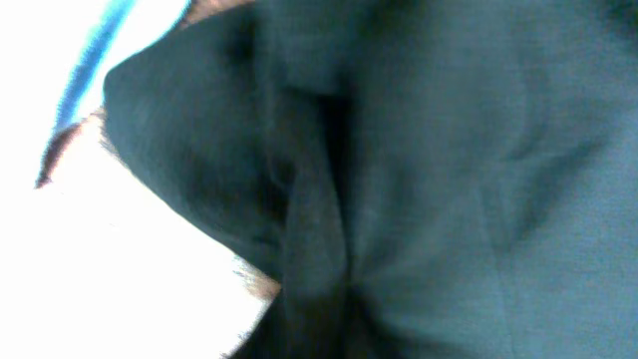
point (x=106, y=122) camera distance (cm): 8
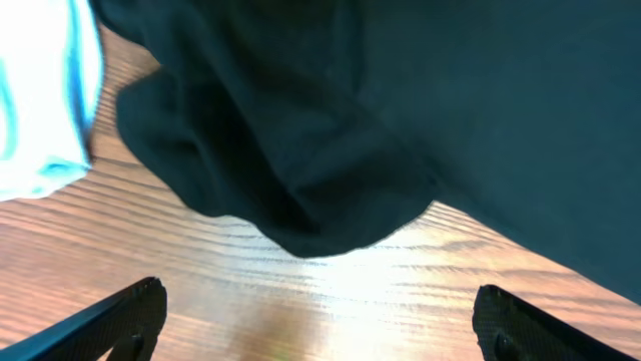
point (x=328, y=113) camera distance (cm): 17
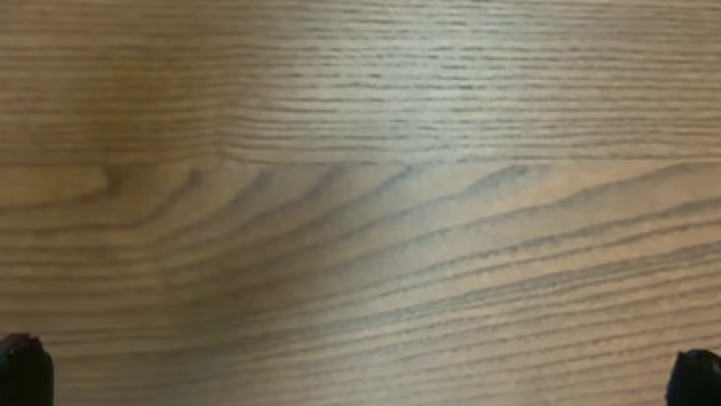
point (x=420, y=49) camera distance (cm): 29
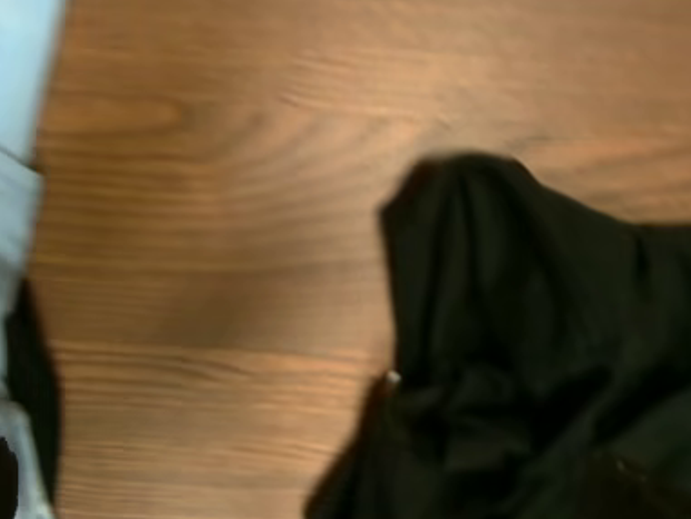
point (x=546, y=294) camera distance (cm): 29
